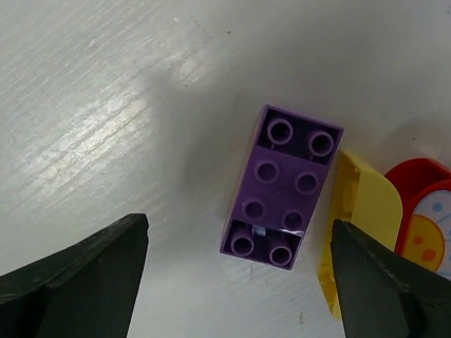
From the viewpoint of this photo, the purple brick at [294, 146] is 16.0cm away.
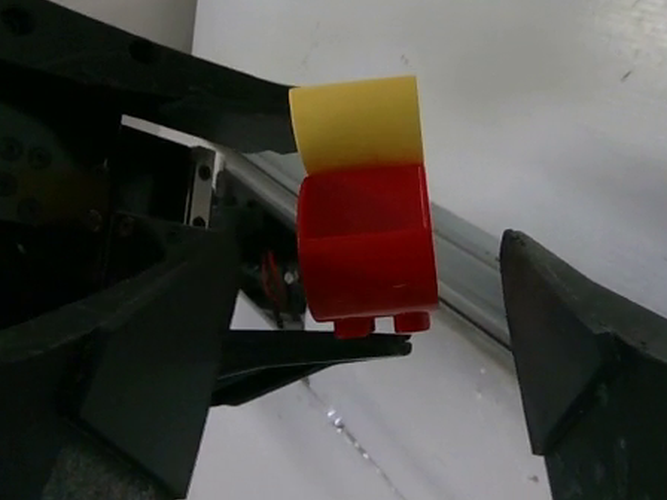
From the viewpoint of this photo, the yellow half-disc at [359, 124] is 14.7cm away.
